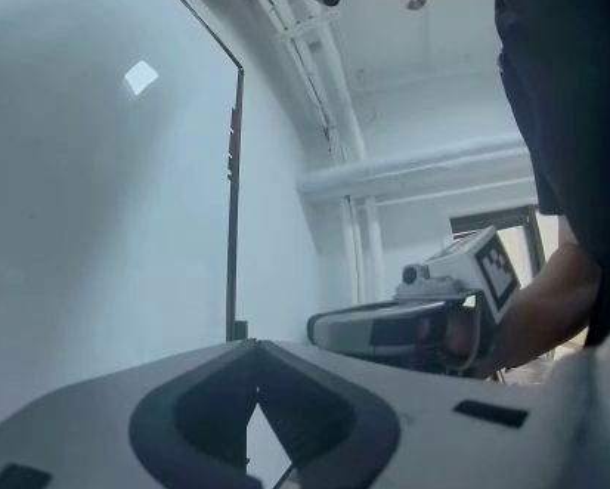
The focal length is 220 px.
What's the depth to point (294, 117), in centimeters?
201.8 cm
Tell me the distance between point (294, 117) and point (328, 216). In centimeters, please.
103.9 cm
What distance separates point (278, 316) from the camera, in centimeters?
120.4 cm
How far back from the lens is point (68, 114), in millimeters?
112 mm
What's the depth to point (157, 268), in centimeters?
21.0 cm
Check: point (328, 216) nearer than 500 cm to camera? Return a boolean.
True
